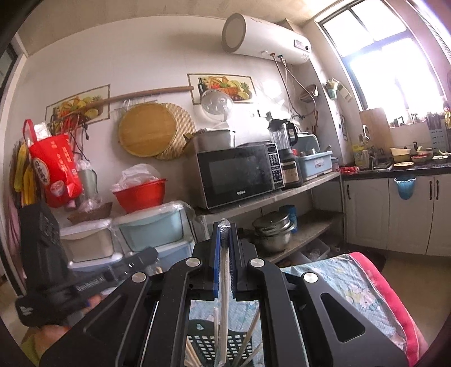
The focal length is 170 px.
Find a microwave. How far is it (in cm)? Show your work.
Pixel: (221, 177)
Endpoints: (228, 148), (238, 201)
Size in the image = sqrt((238 - 228)^2 + (201 - 148)^2) = 54 px
True size: about 26.0 cm
Distance = focal length * true size / size in the image = 170 * 26.0 / 54 = 81.9 cm
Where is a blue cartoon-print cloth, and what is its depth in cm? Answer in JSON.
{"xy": [342, 273], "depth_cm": 40.5}
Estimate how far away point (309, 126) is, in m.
1.54
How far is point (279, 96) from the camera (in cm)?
145.6
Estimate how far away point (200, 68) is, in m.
1.15
